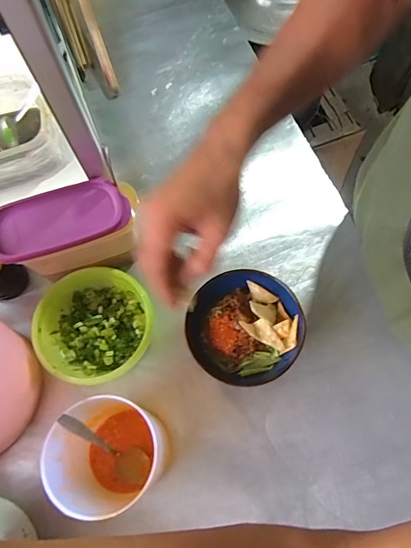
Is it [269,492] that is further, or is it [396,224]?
[269,492]

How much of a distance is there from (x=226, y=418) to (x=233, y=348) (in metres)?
0.11

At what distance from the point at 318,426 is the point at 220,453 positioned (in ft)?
0.46

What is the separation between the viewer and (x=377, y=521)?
1.509ft

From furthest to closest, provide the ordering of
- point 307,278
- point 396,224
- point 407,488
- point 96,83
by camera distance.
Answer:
point 96,83 > point 307,278 > point 407,488 > point 396,224

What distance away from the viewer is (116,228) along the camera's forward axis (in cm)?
50.6

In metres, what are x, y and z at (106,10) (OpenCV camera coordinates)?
(-0.193, -0.517, 0.799)

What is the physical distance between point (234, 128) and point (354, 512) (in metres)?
0.48

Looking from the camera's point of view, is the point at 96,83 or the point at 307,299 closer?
the point at 307,299

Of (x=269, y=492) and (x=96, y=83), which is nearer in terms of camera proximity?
(x=269, y=492)

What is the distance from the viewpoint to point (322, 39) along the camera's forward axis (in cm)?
34.2

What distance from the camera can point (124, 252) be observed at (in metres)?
0.59

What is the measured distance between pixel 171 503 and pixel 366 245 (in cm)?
41.1

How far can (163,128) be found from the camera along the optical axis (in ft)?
2.36

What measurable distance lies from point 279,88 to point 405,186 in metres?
0.14

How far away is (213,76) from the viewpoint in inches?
29.74

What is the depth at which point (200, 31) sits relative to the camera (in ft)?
2.63

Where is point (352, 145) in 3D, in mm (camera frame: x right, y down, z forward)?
(513, -438, 1324)

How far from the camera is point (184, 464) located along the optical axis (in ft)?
1.64

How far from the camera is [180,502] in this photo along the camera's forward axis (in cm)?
48.5

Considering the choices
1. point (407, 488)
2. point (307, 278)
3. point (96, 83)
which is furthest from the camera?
point (96, 83)

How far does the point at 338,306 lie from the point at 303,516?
0.950ft

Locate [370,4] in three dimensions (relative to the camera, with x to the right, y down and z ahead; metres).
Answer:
(0.147, -0.236, 0.343)
